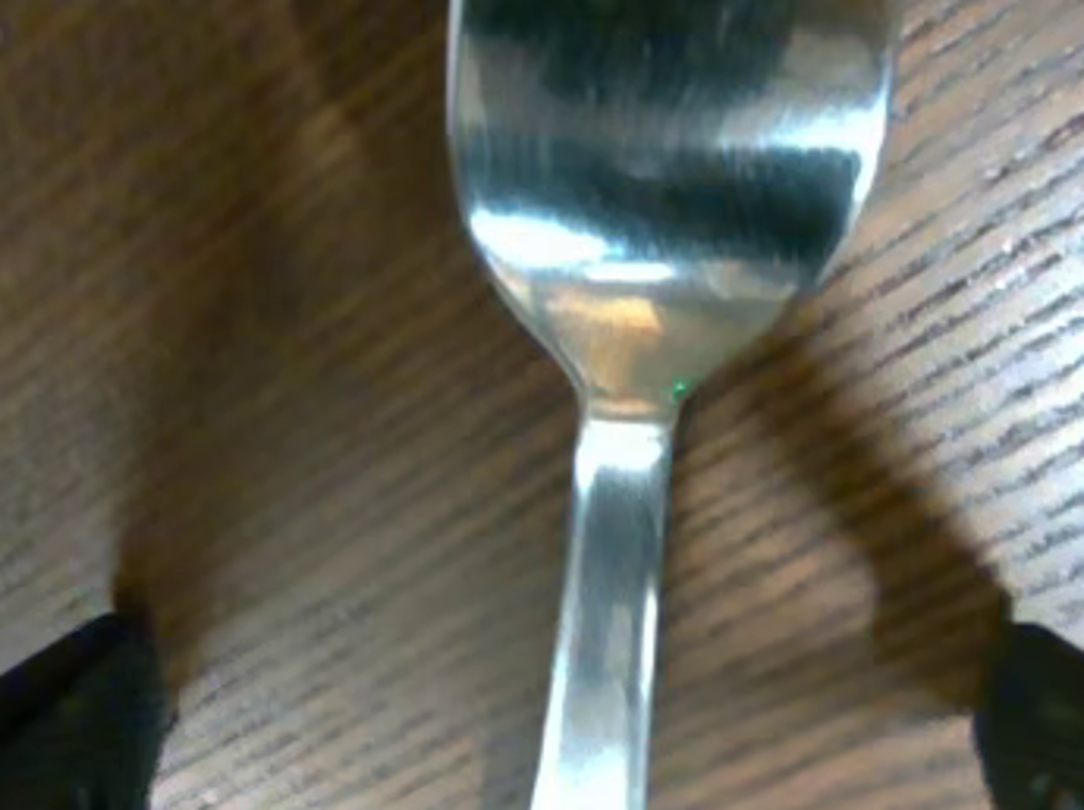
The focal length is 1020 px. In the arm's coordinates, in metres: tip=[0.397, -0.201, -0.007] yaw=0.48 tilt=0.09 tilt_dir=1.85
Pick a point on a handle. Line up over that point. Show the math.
Handle: pixel (589, 795)
Spot straight below the gripper: (560, 668)
Gap right in the image ≈ 0.003 m
Gap up in the image ≈ -0.012 m
Image right, in the arm's axes = (cos(yaw), sin(yaw)) = (cos(0.48), sin(0.48)) = (0.887, 0.462)
Image up, in the arm's axes = (-sin(yaw), cos(yaw)) = (-0.462, 0.887)
Move = gap right · image right + gap up · image up = 0.003 · (0.887, 0.462) + (-0.012) · (-0.462, 0.887) = (0.008, -0.009) m
New position = tip + move = (0.397, -0.201) + (0.008, -0.009) = (0.405, -0.210) m
Length of the move = √(0.008² + (-0.009)²) = 0.012 m
Lined up before moving (within 0.02 m)? 0.012 < 0.02, so yes
